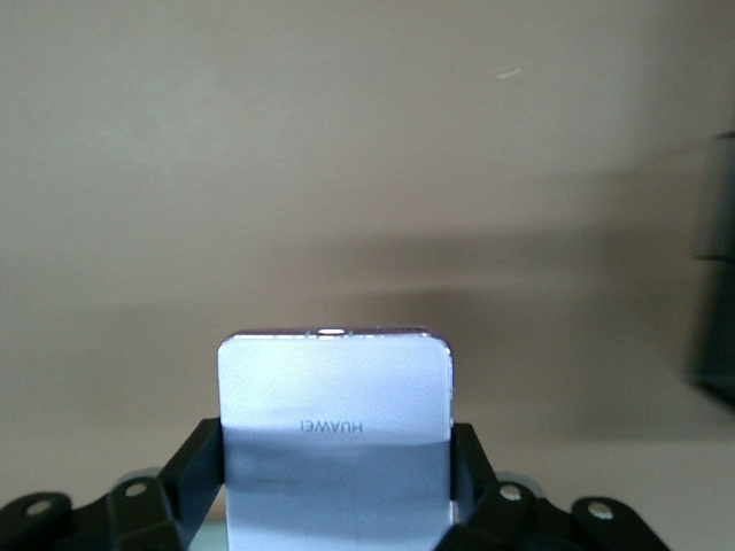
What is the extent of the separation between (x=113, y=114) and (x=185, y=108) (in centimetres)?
4.8

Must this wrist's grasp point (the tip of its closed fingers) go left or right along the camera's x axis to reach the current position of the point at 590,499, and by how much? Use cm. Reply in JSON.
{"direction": "right", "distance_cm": 6.4}

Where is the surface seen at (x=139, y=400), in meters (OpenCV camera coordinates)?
(-0.177, 0.094, 0.338)

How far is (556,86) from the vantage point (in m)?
0.299

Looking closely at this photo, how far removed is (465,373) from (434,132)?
18.1 cm

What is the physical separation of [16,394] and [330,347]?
0.326 m

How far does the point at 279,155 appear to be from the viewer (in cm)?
30.2

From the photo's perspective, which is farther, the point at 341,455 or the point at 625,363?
the point at 625,363

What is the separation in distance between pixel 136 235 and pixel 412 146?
0.203m

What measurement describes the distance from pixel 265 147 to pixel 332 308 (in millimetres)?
122

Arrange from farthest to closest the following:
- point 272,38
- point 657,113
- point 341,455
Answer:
point 657,113
point 272,38
point 341,455

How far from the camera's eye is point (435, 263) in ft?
1.062

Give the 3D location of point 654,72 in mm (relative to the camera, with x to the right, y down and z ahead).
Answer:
(193, -139, 300)

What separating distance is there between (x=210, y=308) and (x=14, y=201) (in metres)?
0.149

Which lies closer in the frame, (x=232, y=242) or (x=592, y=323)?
(x=232, y=242)

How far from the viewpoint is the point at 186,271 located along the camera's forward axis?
1.039 ft

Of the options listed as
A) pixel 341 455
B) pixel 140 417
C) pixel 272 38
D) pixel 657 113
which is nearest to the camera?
pixel 341 455

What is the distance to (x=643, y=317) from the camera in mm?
340

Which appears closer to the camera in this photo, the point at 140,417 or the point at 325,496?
the point at 325,496

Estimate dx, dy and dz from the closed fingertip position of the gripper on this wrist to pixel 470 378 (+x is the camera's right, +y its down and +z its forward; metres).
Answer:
(0.088, 0.019, 0.182)

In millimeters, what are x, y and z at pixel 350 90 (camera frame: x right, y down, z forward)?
(-13, -124, 294)

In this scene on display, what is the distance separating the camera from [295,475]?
139 millimetres

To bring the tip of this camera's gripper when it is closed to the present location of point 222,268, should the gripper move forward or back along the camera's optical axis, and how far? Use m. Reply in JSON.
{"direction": "forward", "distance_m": 0.154}

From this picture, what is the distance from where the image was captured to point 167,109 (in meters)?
0.292

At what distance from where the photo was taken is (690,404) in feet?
1.176

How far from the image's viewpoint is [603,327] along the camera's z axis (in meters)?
0.341

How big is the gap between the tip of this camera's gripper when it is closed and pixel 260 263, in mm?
182
